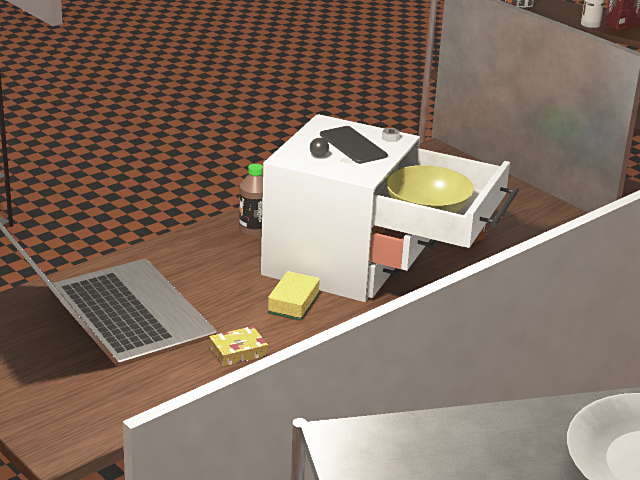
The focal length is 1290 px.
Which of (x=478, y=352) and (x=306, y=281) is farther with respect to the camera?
(x=306, y=281)

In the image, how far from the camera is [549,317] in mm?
2352

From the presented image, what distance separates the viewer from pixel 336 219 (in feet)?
8.243

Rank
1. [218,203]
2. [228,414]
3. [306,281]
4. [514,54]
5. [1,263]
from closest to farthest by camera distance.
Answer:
[228,414] → [306,281] → [514,54] → [1,263] → [218,203]

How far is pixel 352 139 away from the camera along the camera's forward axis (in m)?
2.617

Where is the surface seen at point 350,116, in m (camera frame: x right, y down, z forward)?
(0.115, -0.464, 4.843)

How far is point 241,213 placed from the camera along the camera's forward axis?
9.119 ft

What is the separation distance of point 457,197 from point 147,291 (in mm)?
643

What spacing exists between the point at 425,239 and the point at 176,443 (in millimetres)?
927

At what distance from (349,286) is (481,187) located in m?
0.344

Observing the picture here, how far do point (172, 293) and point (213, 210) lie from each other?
5.305ft

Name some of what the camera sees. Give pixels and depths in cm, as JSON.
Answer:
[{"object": "bowl", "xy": [430, 187], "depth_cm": 260.2}, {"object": "phone", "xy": [353, 144], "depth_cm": 259.7}]

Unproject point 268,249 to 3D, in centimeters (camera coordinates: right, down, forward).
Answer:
(-10.4, 1.9, 261.1)

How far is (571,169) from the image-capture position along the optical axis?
2950mm

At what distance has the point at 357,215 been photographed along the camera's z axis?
2489 millimetres

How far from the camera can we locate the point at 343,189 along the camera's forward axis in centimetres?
247.5

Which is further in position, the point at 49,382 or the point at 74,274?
the point at 74,274

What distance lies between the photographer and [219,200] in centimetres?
421.2
